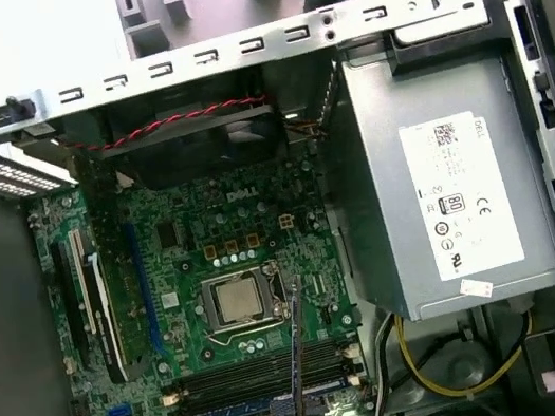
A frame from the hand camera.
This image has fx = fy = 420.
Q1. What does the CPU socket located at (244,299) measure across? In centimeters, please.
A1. I'd put it at 6.6 centimeters.

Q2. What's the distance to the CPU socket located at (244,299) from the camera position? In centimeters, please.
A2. 34.2 centimeters.

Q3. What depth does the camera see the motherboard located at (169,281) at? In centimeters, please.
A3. Roughly 34.9 centimeters.

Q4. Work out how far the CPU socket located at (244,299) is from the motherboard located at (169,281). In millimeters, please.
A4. About 65 millimeters apart.

